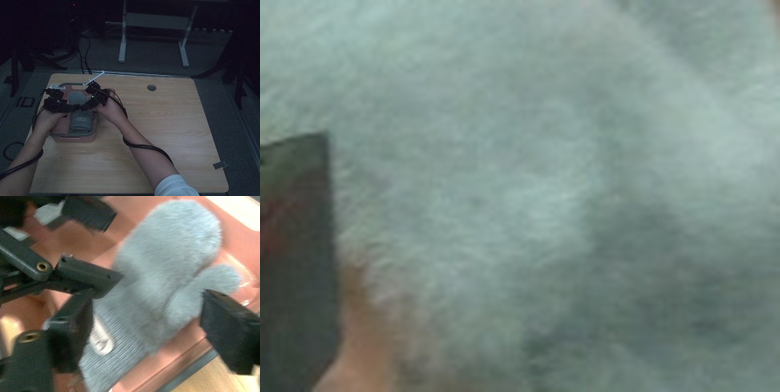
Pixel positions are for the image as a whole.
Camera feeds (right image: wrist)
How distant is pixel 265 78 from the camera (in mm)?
128

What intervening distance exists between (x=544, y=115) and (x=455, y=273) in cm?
3.0

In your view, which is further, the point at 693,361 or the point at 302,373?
the point at 693,361

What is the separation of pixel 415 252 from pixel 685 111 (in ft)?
0.182

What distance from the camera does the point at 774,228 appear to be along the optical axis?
145 mm

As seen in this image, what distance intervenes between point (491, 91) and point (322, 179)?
4.9 cm

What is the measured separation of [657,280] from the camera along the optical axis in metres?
0.133

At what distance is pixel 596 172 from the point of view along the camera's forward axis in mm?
135

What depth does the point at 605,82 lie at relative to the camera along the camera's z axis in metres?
0.143

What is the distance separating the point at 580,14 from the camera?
151mm

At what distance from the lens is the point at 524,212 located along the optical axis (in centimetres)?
12.8

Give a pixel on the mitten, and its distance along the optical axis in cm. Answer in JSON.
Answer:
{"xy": [531, 232], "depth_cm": 12.7}

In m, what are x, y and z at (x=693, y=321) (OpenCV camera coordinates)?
(0.026, 0.019, 0.132)

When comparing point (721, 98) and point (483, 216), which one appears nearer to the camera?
point (483, 216)

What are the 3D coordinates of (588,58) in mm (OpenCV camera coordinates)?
(11, -23, 145)

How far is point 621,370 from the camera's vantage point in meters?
0.126

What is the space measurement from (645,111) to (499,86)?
0.026m
